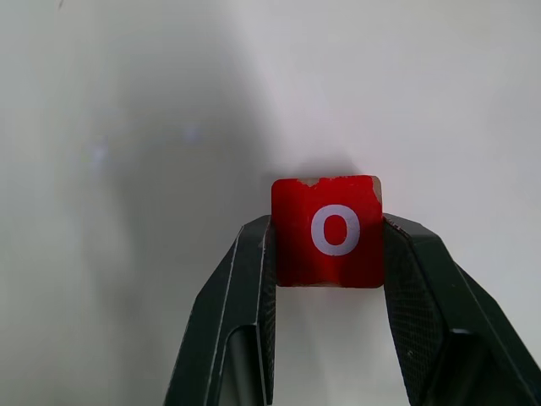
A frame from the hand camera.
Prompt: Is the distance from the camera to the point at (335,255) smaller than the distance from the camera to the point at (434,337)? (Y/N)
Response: N.

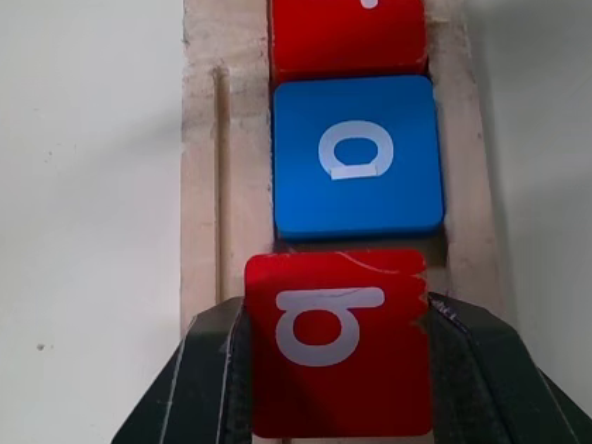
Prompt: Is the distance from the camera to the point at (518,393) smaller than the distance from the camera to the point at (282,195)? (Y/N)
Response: Y.

